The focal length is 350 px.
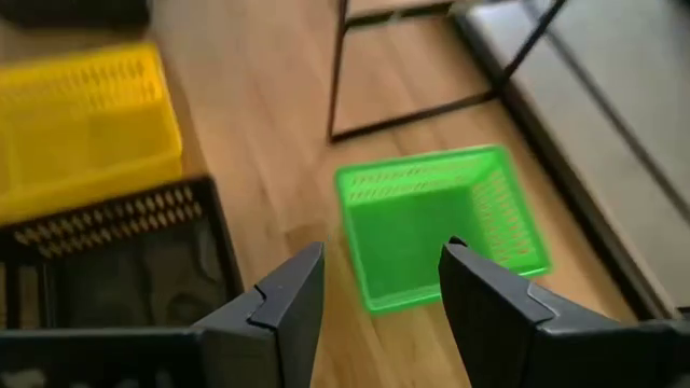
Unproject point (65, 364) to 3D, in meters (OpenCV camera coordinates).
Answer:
(-0.029, 0.017, 0.035)

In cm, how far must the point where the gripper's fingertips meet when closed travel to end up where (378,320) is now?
20.1

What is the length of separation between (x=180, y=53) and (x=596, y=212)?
45.3cm

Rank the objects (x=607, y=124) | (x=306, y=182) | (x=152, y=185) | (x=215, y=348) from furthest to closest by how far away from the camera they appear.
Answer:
(x=607, y=124), (x=306, y=182), (x=152, y=185), (x=215, y=348)

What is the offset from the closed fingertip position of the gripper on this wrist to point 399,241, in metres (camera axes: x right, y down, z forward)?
(0.033, 0.025, 0.210)

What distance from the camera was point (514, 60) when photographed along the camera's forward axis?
1.177 ft

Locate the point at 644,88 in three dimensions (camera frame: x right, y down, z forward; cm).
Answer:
(125.2, -45.3, 148.7)

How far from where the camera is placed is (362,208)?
12.86 inches

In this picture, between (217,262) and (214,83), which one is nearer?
(217,262)

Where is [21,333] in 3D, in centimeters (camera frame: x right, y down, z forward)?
(-3.3, 1.4, 3.5)

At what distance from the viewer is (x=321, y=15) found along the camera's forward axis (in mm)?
415

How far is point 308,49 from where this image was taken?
1.287ft

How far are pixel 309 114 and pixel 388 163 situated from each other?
0.117 metres

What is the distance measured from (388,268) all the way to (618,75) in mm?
1717

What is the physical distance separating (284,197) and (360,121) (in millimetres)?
116

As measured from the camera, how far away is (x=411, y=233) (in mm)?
325

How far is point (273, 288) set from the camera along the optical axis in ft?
0.237

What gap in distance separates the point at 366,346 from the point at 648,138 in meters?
1.626

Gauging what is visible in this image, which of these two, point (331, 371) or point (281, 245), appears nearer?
point (331, 371)

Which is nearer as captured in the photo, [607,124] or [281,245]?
[281,245]

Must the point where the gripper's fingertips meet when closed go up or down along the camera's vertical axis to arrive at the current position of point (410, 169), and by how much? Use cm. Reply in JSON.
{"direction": "up", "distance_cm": 4.0}

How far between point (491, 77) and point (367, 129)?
0.171 metres

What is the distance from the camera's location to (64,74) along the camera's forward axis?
282 mm

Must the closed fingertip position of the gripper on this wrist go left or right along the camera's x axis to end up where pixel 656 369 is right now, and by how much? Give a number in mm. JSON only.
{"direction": "right", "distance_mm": 24}

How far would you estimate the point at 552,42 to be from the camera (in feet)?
4.918

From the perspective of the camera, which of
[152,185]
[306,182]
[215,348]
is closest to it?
[215,348]

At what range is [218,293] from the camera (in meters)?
0.279
